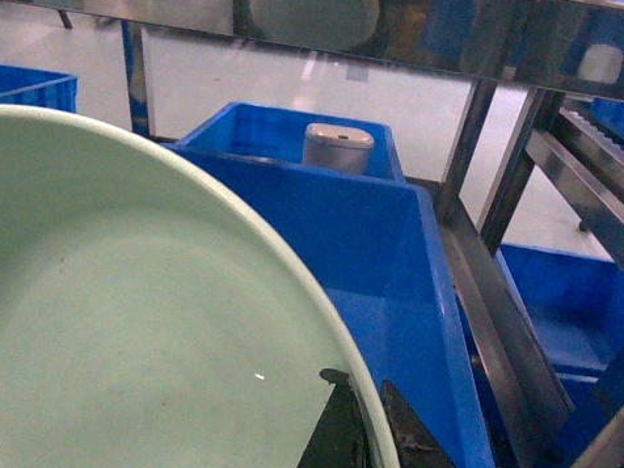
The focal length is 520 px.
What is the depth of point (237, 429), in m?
0.112
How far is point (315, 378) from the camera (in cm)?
9.3
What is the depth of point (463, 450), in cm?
30.7
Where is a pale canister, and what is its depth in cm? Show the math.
Position in the image: (337, 151)
Endpoints: (305, 142), (369, 153)
Span in pixels = sqrt((369 - 305)^2 + (153 - 142)^2) = 65 px
Actual span ≈ 12.5 cm
Distance = focal length * actual span / span in pixels = 520 * 12.5 / 65 = 100.0 cm
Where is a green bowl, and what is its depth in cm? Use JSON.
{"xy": [97, 370], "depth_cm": 11.7}
